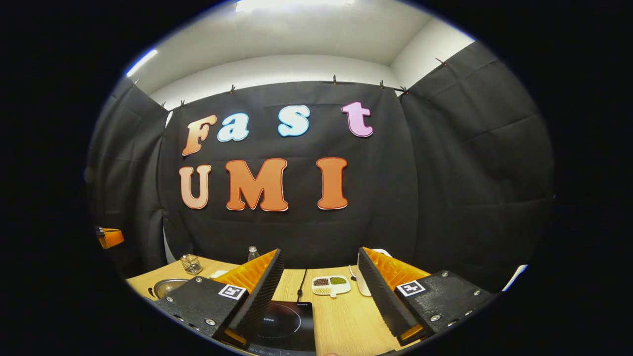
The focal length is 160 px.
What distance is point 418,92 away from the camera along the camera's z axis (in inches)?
30.53

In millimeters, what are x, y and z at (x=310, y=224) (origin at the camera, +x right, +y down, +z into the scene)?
(-39, 255, 816)

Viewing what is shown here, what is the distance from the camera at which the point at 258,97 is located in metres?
0.892

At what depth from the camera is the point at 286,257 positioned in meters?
0.792

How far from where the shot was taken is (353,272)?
2.109 feet

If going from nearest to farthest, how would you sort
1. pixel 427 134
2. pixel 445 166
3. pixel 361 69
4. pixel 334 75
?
pixel 445 166 → pixel 427 134 → pixel 334 75 → pixel 361 69

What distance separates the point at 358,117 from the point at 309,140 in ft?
1.174

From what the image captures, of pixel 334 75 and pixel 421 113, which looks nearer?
pixel 421 113

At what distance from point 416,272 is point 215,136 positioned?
1.123 m

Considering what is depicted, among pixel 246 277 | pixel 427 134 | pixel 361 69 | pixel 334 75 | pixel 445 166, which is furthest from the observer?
pixel 361 69

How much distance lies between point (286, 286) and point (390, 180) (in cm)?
83.3

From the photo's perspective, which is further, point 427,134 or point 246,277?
point 427,134

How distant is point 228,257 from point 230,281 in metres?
0.954

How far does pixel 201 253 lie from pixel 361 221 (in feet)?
3.496

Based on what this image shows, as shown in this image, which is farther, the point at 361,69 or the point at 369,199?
the point at 361,69

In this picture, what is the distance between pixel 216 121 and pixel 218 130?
0.102 m

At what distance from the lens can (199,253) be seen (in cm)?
73.7

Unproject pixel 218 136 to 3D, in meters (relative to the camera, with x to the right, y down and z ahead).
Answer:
(-0.632, -0.333, 0.830)

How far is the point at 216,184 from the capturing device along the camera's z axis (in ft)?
2.605

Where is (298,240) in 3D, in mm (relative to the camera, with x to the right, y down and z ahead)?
(-101, 361, 805)

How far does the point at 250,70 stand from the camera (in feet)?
3.495

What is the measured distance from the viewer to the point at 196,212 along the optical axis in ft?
2.498

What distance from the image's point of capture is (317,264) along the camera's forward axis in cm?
79.3
